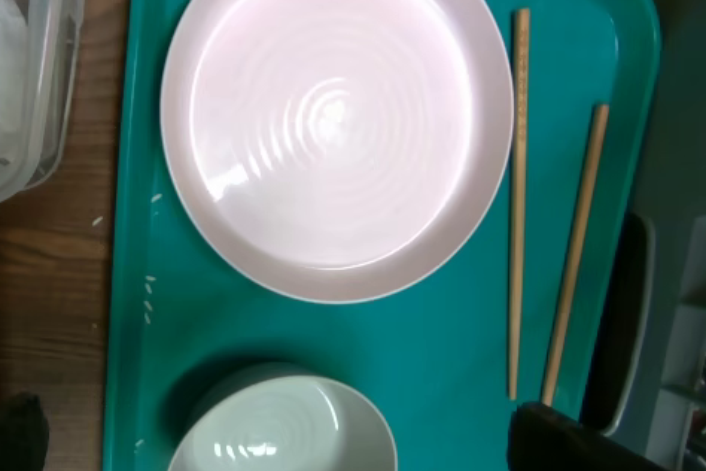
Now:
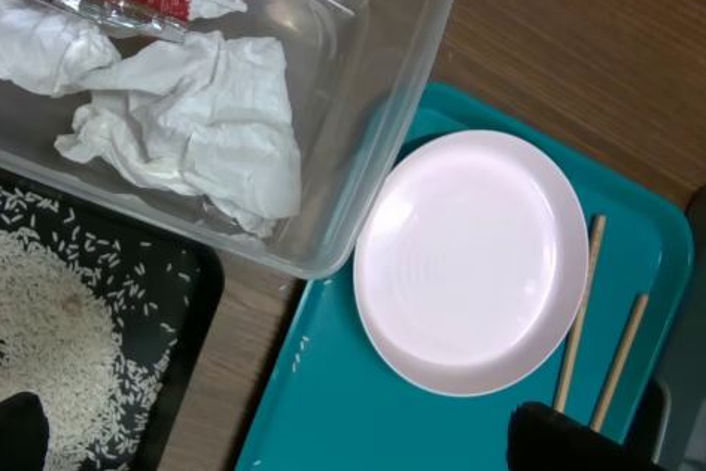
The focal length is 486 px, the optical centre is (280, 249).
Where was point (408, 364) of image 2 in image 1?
[294, 279]
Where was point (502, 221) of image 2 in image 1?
[382, 51]
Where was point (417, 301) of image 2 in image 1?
[291, 191]
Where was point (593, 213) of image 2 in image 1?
[511, 11]
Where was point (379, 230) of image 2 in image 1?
[204, 108]
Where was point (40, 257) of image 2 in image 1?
out of view
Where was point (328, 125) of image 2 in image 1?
out of view
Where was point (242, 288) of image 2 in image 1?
[40, 236]
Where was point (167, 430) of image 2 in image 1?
out of view
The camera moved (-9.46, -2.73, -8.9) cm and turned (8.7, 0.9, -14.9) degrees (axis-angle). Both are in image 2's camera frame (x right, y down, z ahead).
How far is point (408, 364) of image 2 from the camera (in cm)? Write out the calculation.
Match in image 1: (294, 279)
Lens distortion: small
Without the rotation = (294, 279) rotated by (-8.7, -0.9, 14.9) degrees = (269, 355)
Disparity in x = 269 - 408 = -139 px
Pixels from centre = 269 - 280 = -11 px
Depth = (focal length * move right - pixels from centre * move ahead) / disparity = (486 * (-9.46) - (-11) * (-8.9)) / (-139) = (-4597.56 - 97.9) / (-139) = -4695.46 / (-139) = 33.8 cm
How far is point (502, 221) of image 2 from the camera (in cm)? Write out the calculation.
Match in image 1: (382, 51)
Lens distortion: small
Without the rotation = (382, 51) rotated by (-8.7, -0.9, 14.9) degrees = (406, 162)
Disparity in x = 406 - 502 = -96 px
Pixels from centre = 406 - 280 = 126 px
Depth = (focal length * move right - pixels from centre * move ahead) / disparity = (486 * (-9.46) - 126 * (-8.9)) / (-96) = (-4597.56 - (-1121.4)) / (-96) = -3476.16 / (-96) = 36.2 cm
